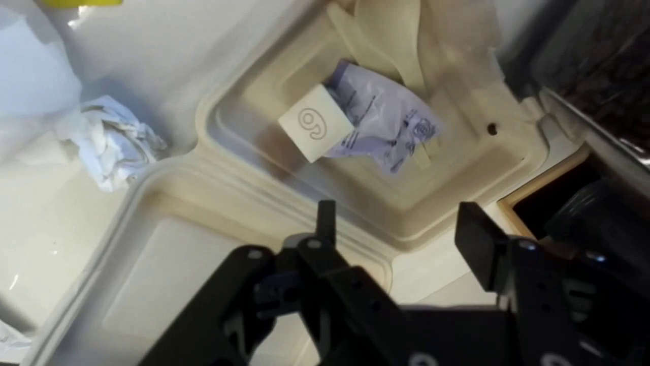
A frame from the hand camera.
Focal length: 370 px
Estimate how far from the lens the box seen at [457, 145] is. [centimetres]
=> 28.9 cm
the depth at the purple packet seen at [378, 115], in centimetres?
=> 23.1 cm
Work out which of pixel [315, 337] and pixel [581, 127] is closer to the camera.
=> pixel [315, 337]
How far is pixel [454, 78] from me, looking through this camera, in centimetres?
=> 23.8 cm
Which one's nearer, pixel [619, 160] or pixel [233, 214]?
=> pixel [619, 160]
